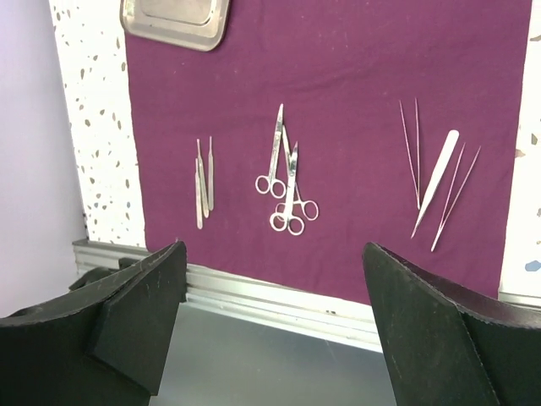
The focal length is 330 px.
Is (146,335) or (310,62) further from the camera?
(310,62)

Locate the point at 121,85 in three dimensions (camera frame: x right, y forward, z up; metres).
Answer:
(-0.305, 0.645, 0.240)

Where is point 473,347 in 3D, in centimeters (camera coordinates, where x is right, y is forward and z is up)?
(3.9, 6.6, -2.8)

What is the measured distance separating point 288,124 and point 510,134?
0.869 feet

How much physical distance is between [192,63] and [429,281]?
547mm

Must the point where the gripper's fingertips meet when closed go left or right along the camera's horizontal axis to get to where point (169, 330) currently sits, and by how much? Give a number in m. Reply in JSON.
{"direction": "left", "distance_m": 0.039}

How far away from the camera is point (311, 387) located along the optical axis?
20.93 inches

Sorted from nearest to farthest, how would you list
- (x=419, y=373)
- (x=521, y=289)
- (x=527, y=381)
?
(x=527, y=381)
(x=419, y=373)
(x=521, y=289)

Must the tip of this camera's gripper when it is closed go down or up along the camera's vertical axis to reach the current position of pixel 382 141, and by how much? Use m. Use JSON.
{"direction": "up", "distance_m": 0.100}

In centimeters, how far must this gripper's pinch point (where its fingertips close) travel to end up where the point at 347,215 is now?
31.7

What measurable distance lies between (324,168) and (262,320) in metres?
0.280

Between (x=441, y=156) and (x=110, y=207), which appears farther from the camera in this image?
(x=110, y=207)

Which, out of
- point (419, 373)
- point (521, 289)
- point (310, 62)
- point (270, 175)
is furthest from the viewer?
point (270, 175)

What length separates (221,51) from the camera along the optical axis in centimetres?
50.8

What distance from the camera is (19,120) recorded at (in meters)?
0.721

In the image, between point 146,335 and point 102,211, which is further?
point 102,211

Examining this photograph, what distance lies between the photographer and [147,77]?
0.601 metres

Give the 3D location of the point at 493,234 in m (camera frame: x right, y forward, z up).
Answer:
(0.241, 0.368, -0.029)

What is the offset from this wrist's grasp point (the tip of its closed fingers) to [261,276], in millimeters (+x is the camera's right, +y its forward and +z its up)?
(-24, 394, -93)

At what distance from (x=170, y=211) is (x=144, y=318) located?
0.554 meters

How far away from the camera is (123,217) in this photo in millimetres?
713

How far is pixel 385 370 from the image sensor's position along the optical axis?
46.1cm

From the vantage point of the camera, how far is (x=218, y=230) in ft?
1.890

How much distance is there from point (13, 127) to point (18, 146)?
0.042m

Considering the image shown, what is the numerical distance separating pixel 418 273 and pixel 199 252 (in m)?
0.542

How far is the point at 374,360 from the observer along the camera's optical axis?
46.7cm

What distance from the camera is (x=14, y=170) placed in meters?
0.720
